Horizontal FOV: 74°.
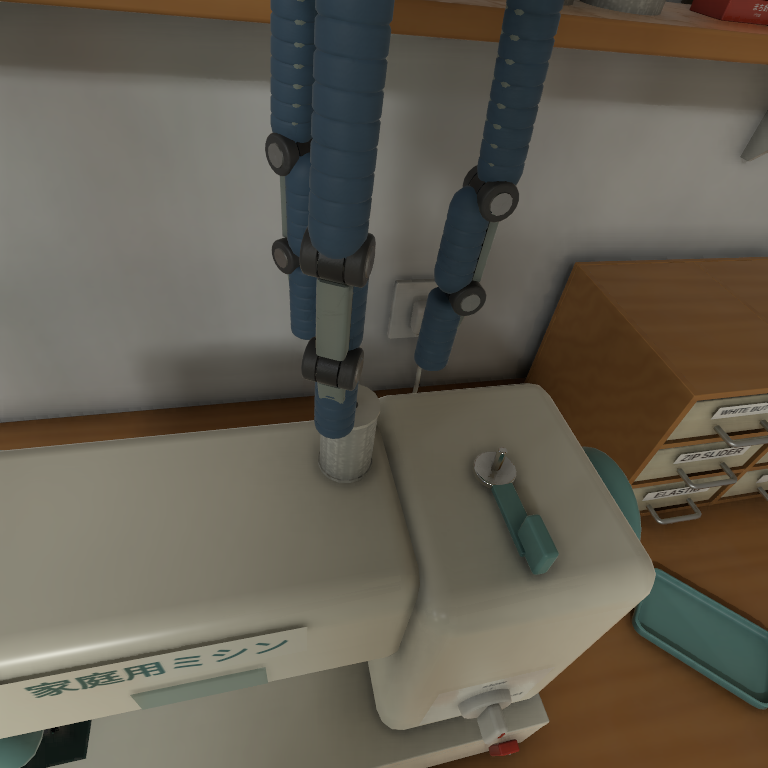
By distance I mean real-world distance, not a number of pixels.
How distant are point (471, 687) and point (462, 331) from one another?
449 mm

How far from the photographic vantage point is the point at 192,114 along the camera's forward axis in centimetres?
42.6

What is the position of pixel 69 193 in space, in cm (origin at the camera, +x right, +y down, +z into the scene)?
(-27.8, -16.8, 44.8)

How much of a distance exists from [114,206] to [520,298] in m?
0.468

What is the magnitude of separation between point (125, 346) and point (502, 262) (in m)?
0.448

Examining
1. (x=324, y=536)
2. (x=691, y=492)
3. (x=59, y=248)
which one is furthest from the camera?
(x=691, y=492)

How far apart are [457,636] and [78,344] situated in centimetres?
51.8

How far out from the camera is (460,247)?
0.619 ft

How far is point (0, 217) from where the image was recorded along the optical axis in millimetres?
449

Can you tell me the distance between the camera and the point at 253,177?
1.552 feet

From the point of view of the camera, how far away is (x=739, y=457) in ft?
1.835

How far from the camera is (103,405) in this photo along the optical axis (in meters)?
0.627

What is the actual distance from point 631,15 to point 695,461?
421 millimetres

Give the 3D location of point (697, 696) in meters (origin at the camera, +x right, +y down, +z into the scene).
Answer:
(0.293, 0.292, 0.473)

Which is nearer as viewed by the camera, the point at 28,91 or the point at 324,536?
the point at 324,536

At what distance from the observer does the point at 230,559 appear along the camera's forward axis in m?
0.230

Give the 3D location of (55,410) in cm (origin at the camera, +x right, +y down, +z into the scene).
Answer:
(-39.9, 3.2, 61.5)

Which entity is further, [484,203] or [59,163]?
[59,163]

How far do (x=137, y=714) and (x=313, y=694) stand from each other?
4.86 inches

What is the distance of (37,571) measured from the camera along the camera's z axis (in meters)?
0.218

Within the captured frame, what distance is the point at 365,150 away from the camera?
116 millimetres

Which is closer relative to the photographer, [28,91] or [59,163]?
[28,91]

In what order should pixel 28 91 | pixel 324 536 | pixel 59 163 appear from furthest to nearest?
pixel 59 163, pixel 28 91, pixel 324 536
